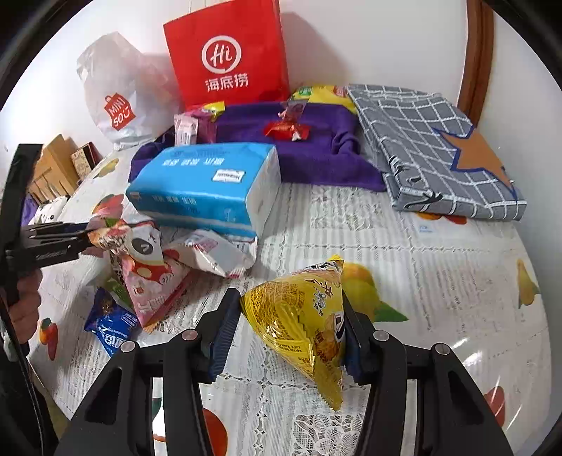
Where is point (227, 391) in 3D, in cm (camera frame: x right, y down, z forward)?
(-4.0, 10.6, 12.0)

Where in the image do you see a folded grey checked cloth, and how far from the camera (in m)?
[432, 147], 0.256 m

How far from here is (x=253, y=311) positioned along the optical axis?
90 millimetres

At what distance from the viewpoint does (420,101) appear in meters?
0.31

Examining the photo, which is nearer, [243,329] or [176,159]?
[243,329]

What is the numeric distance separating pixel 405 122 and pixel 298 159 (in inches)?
9.56

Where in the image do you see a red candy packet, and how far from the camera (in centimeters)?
(286, 129), 29.9 centimeters

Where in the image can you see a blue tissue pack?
[207,186]

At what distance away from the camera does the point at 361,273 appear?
0.566 ft

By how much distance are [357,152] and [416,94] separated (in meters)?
0.27

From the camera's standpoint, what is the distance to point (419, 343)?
0.13m

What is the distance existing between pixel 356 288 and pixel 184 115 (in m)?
0.35

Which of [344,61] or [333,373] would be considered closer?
[333,373]

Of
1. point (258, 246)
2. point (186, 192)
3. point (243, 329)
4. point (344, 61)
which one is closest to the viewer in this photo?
point (243, 329)

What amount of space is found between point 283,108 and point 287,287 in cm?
37.7

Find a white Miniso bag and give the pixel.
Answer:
[116, 101]

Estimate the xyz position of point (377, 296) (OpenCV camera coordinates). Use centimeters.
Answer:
(7.4, 4.6, 15.8)

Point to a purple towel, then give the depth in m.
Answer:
(316, 147), 0.286 m

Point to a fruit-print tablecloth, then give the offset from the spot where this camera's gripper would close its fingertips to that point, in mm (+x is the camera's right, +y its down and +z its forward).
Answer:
(439,280), offset (139, 2, 29)

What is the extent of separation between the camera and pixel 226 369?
12.8cm

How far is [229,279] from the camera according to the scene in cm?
17.8

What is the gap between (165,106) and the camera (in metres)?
0.37

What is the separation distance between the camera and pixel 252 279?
17.7cm
